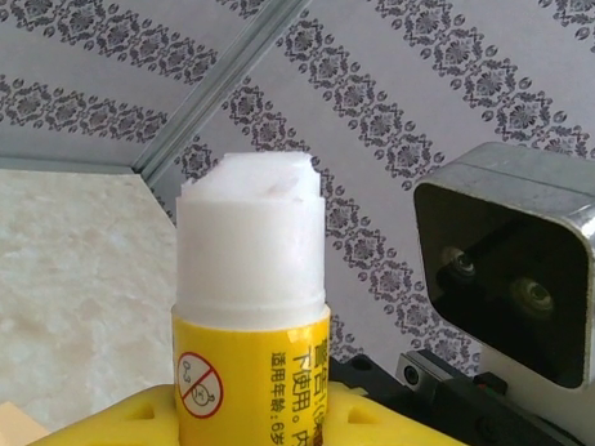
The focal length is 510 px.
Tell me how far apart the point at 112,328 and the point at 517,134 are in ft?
1.813

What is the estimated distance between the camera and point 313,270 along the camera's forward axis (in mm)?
77

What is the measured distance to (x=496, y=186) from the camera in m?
0.113

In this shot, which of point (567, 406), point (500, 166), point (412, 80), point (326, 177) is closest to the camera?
point (500, 166)

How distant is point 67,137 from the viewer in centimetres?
71.3

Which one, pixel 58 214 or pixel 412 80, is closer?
pixel 58 214

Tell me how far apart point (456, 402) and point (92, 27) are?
23.94 inches

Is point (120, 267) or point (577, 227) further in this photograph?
point (120, 267)

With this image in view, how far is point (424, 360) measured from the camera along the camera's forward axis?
0.164m

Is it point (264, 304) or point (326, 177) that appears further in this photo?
point (326, 177)

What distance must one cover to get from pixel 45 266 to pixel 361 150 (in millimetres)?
457

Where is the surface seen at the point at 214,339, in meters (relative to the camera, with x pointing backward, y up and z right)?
(-0.072, -0.017, -0.012)

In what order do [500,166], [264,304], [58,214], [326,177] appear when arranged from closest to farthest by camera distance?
[264,304], [500,166], [58,214], [326,177]

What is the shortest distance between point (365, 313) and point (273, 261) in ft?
2.323

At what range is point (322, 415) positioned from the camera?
8.0cm

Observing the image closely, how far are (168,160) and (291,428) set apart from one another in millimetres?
858

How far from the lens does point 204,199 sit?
7.2 cm

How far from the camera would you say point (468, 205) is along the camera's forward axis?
11.6 centimetres

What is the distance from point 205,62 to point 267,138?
0.153 m

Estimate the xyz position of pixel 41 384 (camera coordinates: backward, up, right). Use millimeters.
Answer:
(-453, -153, -242)

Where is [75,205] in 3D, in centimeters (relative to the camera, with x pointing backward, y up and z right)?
(-66.5, 2.4, -30.3)

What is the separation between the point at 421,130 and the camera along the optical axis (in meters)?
0.719

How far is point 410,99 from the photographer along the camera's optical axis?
72.3cm
